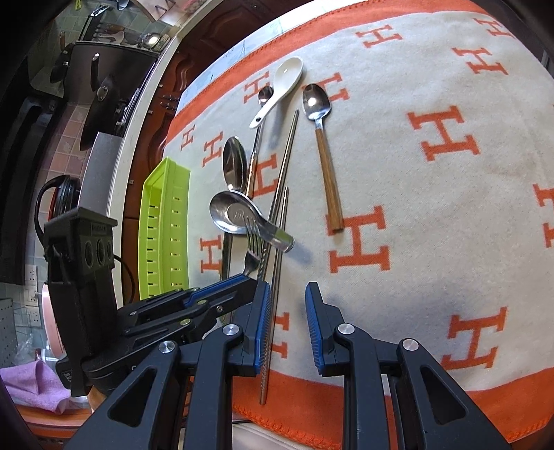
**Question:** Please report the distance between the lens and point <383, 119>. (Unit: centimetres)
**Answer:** 13.9 cm

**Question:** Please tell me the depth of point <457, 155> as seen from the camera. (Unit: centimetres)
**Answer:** 10.5 cm

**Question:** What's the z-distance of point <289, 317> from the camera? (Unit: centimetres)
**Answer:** 17.5 cm

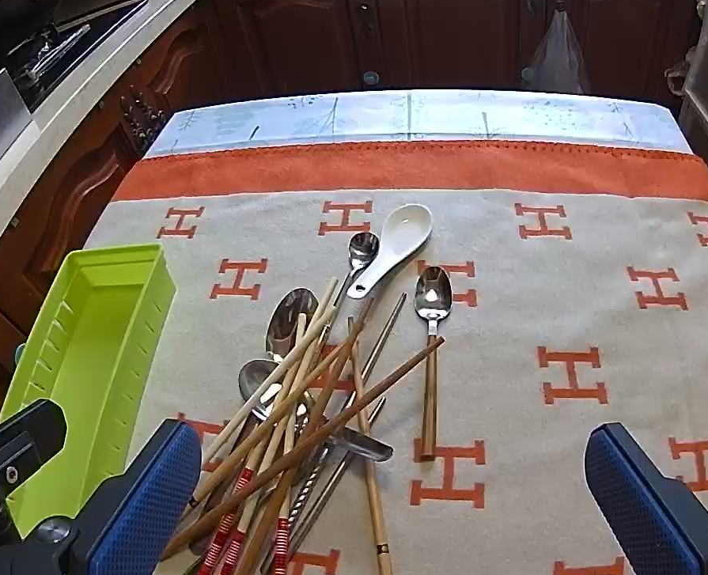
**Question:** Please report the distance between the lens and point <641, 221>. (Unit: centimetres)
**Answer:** 38.1 cm

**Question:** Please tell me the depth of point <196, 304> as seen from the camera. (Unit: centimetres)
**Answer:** 40.5 cm

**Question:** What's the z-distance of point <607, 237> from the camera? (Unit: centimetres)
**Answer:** 37.6 cm

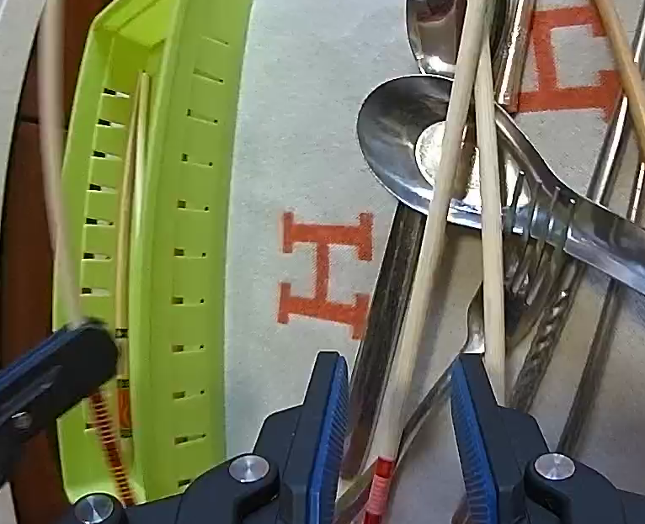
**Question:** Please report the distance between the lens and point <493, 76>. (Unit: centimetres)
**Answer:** 14.7 cm

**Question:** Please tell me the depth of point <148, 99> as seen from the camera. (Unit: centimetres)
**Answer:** 30.3 cm

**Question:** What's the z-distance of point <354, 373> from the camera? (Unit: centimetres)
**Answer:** 18.2 cm

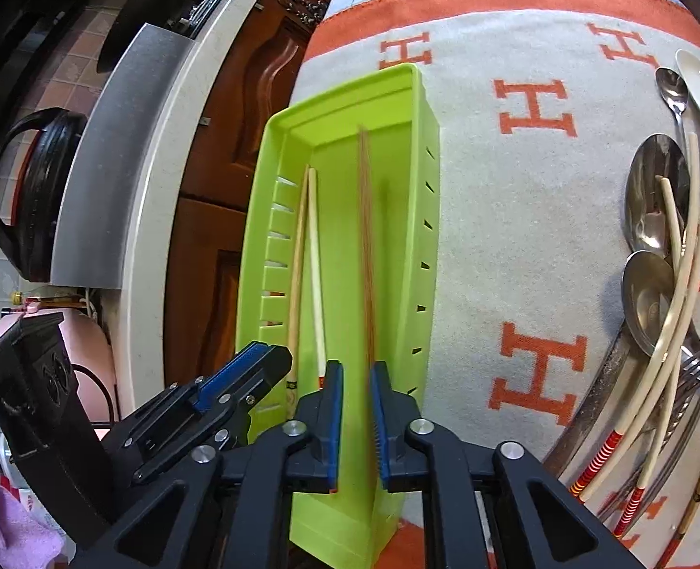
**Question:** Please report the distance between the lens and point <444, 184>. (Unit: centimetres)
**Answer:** 15.6 cm

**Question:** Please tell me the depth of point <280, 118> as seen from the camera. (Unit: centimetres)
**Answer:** 18.3 cm

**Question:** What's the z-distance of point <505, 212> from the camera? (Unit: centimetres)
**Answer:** 13.4 cm

